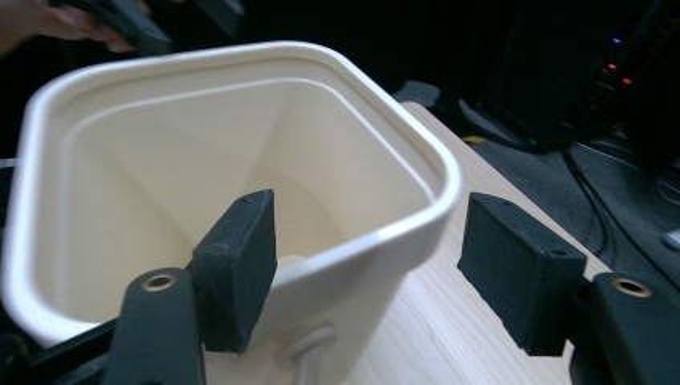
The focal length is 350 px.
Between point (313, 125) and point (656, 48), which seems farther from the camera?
point (656, 48)

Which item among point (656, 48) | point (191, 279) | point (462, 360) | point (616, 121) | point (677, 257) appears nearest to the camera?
point (191, 279)

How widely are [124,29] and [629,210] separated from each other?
6.396ft

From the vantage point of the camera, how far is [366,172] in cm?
22.5

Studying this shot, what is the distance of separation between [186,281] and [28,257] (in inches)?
3.62

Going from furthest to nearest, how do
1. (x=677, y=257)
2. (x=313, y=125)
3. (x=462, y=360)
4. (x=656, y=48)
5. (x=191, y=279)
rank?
(x=656, y=48) → (x=677, y=257) → (x=462, y=360) → (x=313, y=125) → (x=191, y=279)

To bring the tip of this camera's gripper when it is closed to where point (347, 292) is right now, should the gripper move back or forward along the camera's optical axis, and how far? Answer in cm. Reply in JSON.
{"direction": "forward", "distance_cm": 2.9}

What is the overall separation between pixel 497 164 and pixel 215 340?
5.862 feet

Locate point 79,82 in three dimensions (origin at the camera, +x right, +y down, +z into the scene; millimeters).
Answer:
(-141, -60, 188)

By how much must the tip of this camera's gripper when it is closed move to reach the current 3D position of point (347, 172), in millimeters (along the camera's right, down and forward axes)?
(-3, -20, 133)

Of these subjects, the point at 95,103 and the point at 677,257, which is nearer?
the point at 95,103

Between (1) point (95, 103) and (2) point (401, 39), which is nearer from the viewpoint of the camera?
(1) point (95, 103)

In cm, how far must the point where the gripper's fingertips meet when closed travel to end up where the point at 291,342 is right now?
8.9

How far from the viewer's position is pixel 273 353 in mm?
166

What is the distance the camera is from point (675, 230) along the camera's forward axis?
147.2cm

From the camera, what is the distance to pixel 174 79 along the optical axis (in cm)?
21.6

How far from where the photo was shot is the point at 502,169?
1646 millimetres

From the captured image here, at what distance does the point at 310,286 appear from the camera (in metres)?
0.123

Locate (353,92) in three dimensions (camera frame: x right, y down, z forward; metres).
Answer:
(0.009, -0.062, 0.217)

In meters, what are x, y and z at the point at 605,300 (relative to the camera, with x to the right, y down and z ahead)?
(0.047, 0.019, 0.061)

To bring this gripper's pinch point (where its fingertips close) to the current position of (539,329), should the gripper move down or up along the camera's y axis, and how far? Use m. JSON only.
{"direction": "down", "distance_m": 0.023}

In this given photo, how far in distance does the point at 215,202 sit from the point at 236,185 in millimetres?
22

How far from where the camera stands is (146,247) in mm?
246

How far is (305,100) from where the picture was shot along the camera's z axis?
24.7 cm

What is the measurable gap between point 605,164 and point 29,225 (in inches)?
86.60

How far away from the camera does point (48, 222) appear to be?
0.462 feet

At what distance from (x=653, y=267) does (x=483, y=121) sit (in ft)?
3.166
